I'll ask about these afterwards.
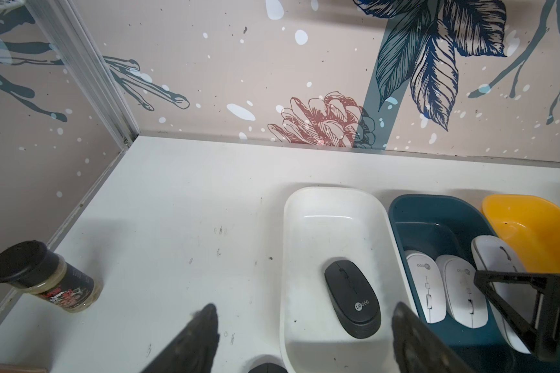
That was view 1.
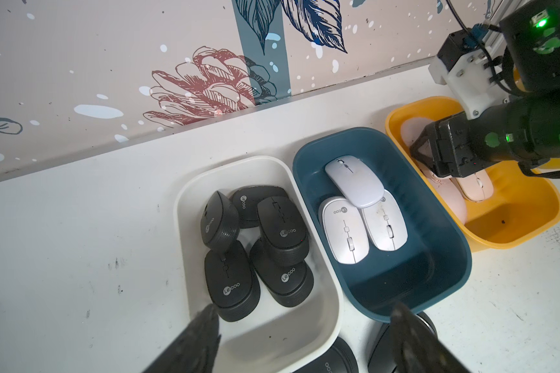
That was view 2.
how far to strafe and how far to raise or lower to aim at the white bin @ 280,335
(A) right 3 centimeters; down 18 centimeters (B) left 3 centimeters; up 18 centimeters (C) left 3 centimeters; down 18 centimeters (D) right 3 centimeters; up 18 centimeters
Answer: C
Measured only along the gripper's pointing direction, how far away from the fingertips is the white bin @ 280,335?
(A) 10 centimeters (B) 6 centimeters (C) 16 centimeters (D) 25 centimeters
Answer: A
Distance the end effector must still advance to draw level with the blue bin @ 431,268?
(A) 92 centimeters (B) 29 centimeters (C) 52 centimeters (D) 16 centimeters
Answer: D
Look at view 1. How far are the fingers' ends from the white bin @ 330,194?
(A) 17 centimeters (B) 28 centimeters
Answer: B
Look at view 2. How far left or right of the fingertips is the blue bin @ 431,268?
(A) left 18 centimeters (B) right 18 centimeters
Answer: B
